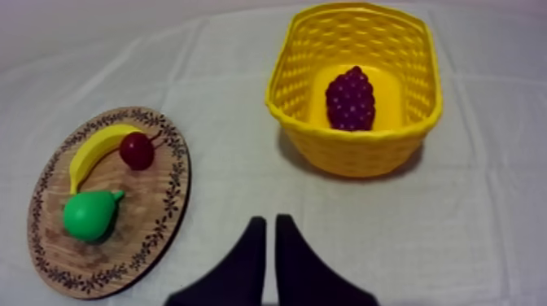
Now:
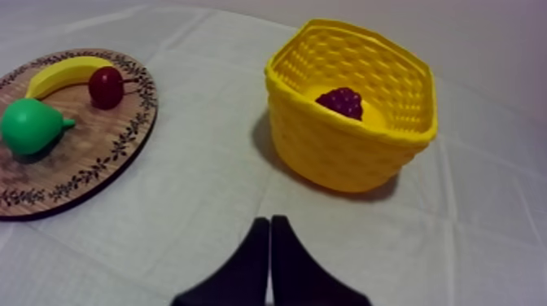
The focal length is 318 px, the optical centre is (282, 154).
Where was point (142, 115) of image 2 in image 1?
[178, 165]
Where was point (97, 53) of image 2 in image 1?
[114, 114]
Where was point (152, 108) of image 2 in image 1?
[184, 155]
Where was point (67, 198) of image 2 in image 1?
[146, 264]
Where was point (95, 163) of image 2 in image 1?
[156, 225]
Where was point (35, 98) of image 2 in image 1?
[80, 183]
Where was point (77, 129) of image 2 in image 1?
[128, 197]
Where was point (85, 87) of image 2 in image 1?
[119, 155]
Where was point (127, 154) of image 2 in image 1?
[178, 208]
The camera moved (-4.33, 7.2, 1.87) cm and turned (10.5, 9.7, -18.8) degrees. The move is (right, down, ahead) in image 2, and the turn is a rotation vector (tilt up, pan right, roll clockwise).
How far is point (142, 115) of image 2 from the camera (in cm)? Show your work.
Match in image 1: (178, 165)
Lens distortion: too large to triangulate
Depth: about 34.1 cm
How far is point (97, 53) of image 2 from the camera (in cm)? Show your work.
Match in image 1: (114, 114)
Lens distortion: too large to triangulate
Depth: about 40.9 cm
